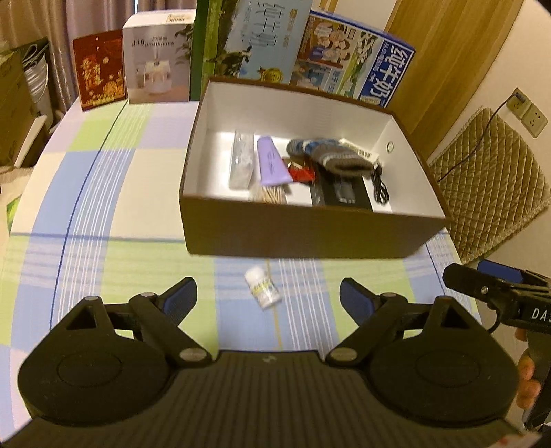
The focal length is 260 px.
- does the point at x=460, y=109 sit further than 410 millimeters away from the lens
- yes
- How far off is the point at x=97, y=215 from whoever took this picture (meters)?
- Estimated at 0.312 meters.
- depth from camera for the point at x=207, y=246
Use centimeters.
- 30.1 centimeters from the camera.
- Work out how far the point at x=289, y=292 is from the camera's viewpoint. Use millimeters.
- Depth: 317 millimeters.
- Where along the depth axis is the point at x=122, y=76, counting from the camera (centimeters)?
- The depth is 40.8 centimeters.
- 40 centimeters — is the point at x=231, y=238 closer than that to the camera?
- yes
